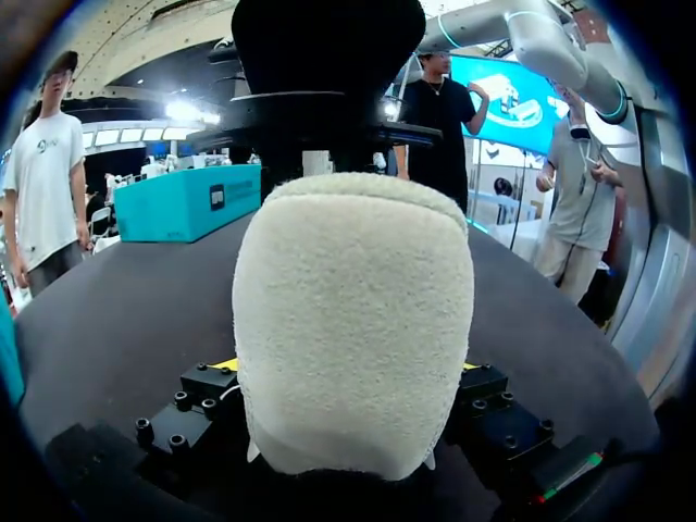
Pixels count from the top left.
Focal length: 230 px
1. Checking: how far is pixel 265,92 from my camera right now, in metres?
Approximately 0.082 m.
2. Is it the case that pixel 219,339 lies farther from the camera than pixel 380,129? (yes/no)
yes
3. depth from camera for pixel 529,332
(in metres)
It's about 0.172 m away.
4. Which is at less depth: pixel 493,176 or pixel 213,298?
Pixel 213,298, I think.
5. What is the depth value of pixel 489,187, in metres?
Roughly 3.315 m.
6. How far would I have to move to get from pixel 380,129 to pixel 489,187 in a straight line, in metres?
roughly 4.290 m
